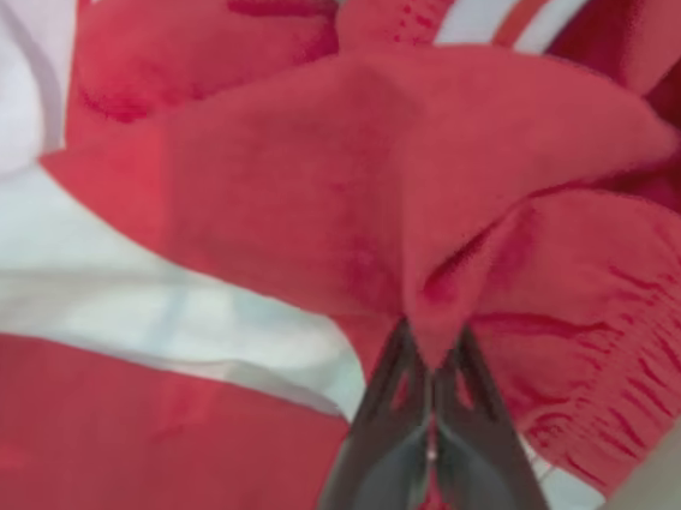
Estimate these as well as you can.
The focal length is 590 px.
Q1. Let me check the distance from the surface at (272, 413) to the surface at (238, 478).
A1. roughly 1.5 centimetres

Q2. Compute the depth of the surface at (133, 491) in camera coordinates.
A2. roughly 12.1 centimetres

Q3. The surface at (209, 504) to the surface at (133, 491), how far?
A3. roughly 1.5 centimetres

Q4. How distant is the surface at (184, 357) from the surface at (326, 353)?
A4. roughly 2.9 centimetres

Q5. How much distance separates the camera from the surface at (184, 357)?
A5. roughly 12.4 centimetres

